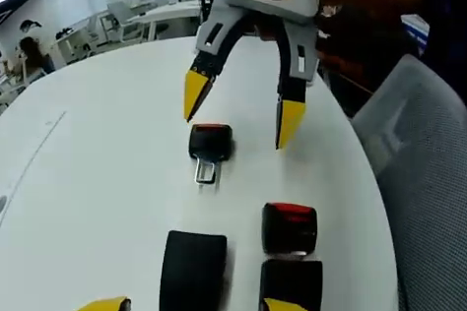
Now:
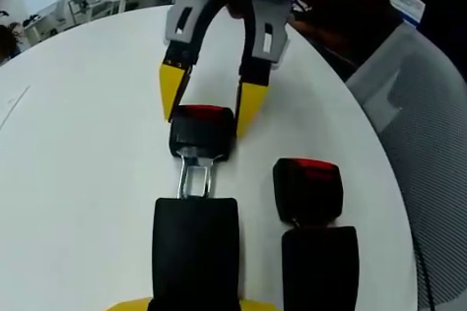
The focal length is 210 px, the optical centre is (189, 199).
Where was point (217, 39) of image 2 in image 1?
[239, 78]
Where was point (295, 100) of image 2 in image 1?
[299, 145]
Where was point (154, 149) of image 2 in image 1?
[173, 184]
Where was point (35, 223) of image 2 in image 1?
[73, 231]
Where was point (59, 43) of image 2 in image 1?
[96, 64]
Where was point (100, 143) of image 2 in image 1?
[131, 173]
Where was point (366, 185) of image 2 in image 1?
[353, 225]
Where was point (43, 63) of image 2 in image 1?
[82, 83]
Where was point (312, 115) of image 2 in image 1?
[313, 159]
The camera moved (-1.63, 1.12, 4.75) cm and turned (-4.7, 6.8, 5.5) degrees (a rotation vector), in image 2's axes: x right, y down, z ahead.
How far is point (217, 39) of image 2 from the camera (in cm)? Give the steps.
Match in image 1: (239, 78)
Lens distortion: too large to triangulate
Depth ≈ 27.0 cm
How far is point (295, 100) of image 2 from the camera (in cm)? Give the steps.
Match in image 1: (299, 145)
Lens distortion: too large to triangulate
Depth ≈ 20.3 cm
